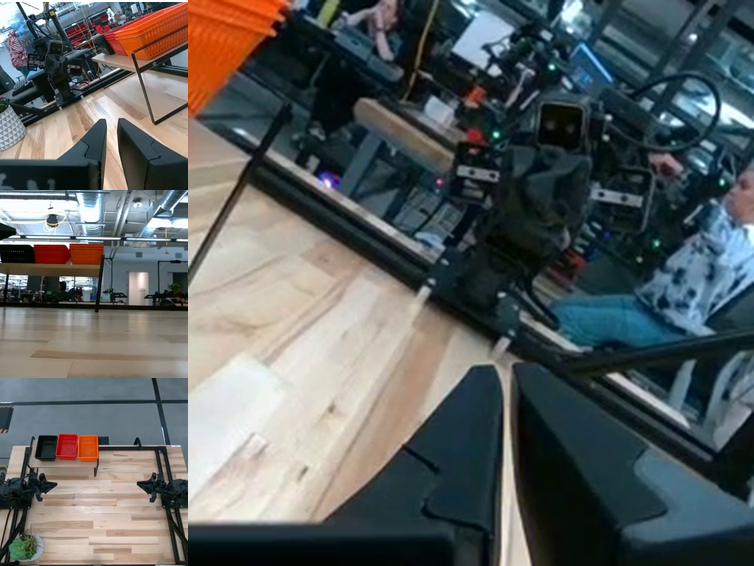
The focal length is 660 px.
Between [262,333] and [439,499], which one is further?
[262,333]

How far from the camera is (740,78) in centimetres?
463.4

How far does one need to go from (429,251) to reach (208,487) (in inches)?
22.43

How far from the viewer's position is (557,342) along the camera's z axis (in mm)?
824

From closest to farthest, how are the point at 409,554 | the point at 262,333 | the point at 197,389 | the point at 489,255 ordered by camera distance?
1. the point at 409,554
2. the point at 197,389
3. the point at 262,333
4. the point at 489,255

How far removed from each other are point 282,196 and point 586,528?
74.9 cm

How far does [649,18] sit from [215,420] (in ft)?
15.092

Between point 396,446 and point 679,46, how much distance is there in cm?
443.0

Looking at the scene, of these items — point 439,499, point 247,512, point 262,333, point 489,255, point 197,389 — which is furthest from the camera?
point 489,255

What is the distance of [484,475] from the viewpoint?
0.068 m

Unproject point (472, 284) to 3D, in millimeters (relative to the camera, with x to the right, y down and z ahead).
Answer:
(0, 1, 763)

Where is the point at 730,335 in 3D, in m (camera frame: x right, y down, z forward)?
(0.295, 0.059, 0.763)

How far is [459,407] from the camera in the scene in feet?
0.285

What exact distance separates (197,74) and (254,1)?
0.129 ft

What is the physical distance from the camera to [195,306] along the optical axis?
46.3 cm

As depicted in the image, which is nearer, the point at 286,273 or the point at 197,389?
the point at 197,389

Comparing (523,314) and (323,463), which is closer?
(323,463)

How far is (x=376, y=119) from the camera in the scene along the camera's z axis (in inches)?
79.92

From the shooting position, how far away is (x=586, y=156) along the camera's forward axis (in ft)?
1.871

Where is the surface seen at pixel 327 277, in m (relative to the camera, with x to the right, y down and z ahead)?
(-0.141, -0.005, 0.642)

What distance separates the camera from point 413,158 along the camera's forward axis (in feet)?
6.738

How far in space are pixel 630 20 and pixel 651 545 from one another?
15.781ft

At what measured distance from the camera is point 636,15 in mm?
4397
